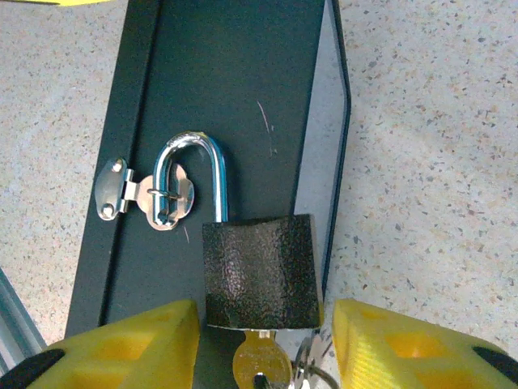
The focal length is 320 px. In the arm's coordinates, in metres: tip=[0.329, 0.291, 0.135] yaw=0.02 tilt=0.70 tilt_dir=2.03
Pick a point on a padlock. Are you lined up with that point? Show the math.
Padlock: pixel (259, 271)
Spot straight below the gripper: (264, 315)
Gap right in the picture ~ 0.003 m
Gap up in the picture ~ 0.013 m
Picture right, in the arm's axes = (cos(yaw), sin(yaw)) = (cos(0.02), sin(0.02)) = (1.000, 0.020)
Picture up, in the arm's axes = (-sin(yaw), cos(yaw)) = (-0.020, 1.000)
Move = gap right * picture right + gap up * picture up = 0.003 * (1.000, 0.020) + 0.013 * (-0.020, 1.000) = (0.003, 0.013) m
New position = tip + move = (0.329, 0.291) + (0.003, 0.013) = (0.332, 0.304) m
Length of the move = sqrt(0.003**2 + 0.013**2) = 0.013 m
Lined up (within 0.02 m)? 0.013 < 0.02, so yes
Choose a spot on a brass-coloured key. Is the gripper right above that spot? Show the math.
Brass-coloured key: pixel (261, 365)
Spot straight below the gripper: (264, 315)
Gap right in the picture ~ 0.001 m
Gap up in the picture ~ -0.012 m
Picture right, in the arm's axes = (cos(yaw), sin(yaw)) = (cos(0.02), sin(0.02)) = (1.000, 0.020)
Picture up, in the arm's axes = (-sin(yaw), cos(yaw)) = (-0.020, 1.000)
Move = gap right * picture right + gap up * picture up = 0.001 * (1.000, 0.020) + (-0.012) * (-0.020, 1.000) = (0.001, -0.012) m
New position = tip + move = (0.329, 0.291) + (0.001, -0.012) = (0.330, 0.279) m
Length of the move = sqrt(0.001**2 + (-0.012)**2) = 0.012 m
Lined up (within 0.02 m)? 0.012 < 0.02, so yes
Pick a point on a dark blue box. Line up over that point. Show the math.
Dark blue box: pixel (226, 72)
Spot straight below the gripper: (264, 315)
Gap right in the picture ~ -0.011 m
Gap up in the picture ~ 0.077 m
Picture right, in the arm's axes = (cos(yaw), sin(yaw)) = (cos(0.02), sin(0.02)) = (1.000, 0.020)
Picture up, in the arm's axes = (-sin(yaw), cos(yaw)) = (-0.020, 1.000)
Move = gap right * picture right + gap up * picture up = -0.011 * (1.000, 0.020) + 0.077 * (-0.020, 1.000) = (-0.013, 0.077) m
New position = tip + move = (0.329, 0.291) + (-0.013, 0.077) = (0.316, 0.368) m
Length of the move = sqrt((-0.013)**2 + 0.077**2) = 0.078 m
Already lined up (within 0.02 m)? 0.078 >= 0.02, so no
